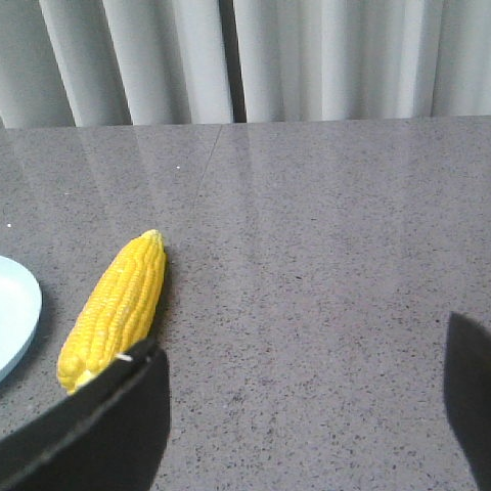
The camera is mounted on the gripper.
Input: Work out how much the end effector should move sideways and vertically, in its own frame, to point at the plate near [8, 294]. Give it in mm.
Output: Left 257 millimeters and down 132 millimeters
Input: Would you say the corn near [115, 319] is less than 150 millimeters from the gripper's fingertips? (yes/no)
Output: No
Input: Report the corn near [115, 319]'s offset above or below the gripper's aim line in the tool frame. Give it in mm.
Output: Down 110 millimeters
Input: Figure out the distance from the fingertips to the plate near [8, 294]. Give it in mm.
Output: 412 millimeters
